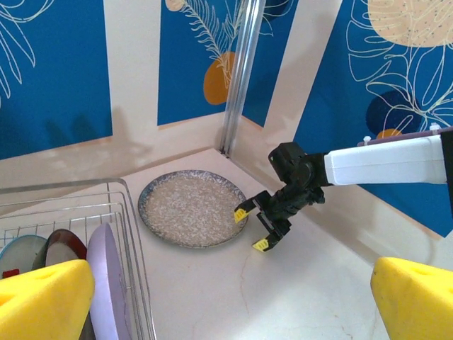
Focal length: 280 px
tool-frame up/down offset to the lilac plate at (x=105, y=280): 0.169 m down
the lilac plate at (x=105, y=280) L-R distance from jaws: 0.136 m left
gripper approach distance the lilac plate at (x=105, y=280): 0.151 m
